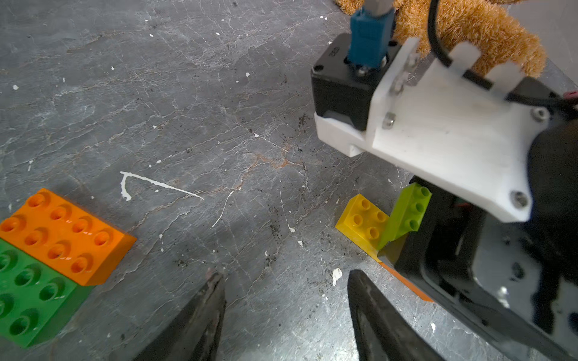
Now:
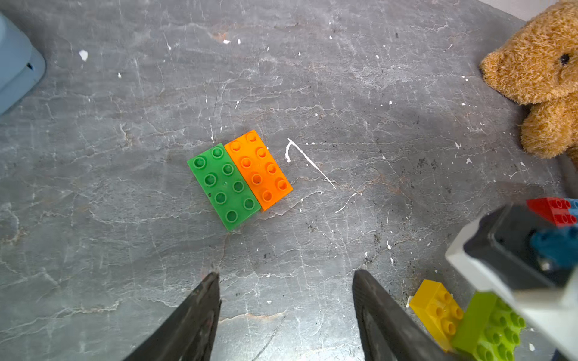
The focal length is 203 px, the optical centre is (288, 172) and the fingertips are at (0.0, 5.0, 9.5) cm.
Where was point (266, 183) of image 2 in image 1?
[76, 249]
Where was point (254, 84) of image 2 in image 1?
[52, 128]
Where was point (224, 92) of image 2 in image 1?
[4, 158]
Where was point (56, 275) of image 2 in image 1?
out of view
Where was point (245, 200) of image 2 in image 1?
[39, 291]
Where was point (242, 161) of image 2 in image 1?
[29, 237]
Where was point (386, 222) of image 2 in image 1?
[280, 204]
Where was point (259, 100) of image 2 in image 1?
[65, 145]
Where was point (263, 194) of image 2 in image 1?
[71, 266]
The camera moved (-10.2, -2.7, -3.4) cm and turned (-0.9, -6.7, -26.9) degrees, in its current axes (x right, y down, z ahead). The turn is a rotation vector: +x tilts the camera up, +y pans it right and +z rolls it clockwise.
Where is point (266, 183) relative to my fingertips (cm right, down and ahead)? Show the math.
Match in image 1: (76, 249)
Lens distortion: small
Corrected for the turn = (76, 249) rotated by (0.9, 6.7, 26.9) degrees = (111, 150)
Shift in x = 111 - 266 = -155 px
Pixels from centre = 111 - 288 = -177 px
Depth = (focal length · move right - pixels from centre · move ahead) / shift = (203 · (-10.2) - (-177) · (-3.4)) / (-155) = (-2070.6 - 601.8) / (-155) = -2672.4 / (-155) = 17.2 cm
Right of the camera = (x - centre x) · depth / focal length = (266 - 288) · 17.2 / 203 = -1.9 cm
Down from the camera = (y - centre y) · depth / focal length = (183 - 172) · 17.2 / 203 = 0.9 cm
From the fingertips = (right, down, depth) - fingertips = (-1.9, 0.9, 17.2) - (0.0, 5.0, 9.5) = (-1.9, -4.1, 7.7) cm
Is that point where the fingertips would close? no
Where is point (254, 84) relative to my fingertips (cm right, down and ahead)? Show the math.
Match in image 1: (52, 128)
Lens distortion: small
Corrected for the turn = (52, 128) rotated by (0.9, 6.7, 26.9) degrees = (139, 43)
Shift in x = 139 - 254 = -115 px
Pixels from centre = 139 - 288 = -149 px
Depth = (focal length · move right - pixels from centre · move ahead) / shift = (203 · (-10.2) - (-149) · (-3.4)) / (-115) = (-2070.6 - 506.6) / (-115) = -2577.2 / (-115) = 22.4 cm
Right of the camera ≈ -3.8 cm
Down from the camera ≈ -9.1 cm
From the fingertips = (right, down, depth) - fingertips = (-3.8, -9.1, 22.4) - (0.0, 5.0, 9.5) = (-3.8, -14.1, 12.9) cm
Is that point where the fingertips would close? no
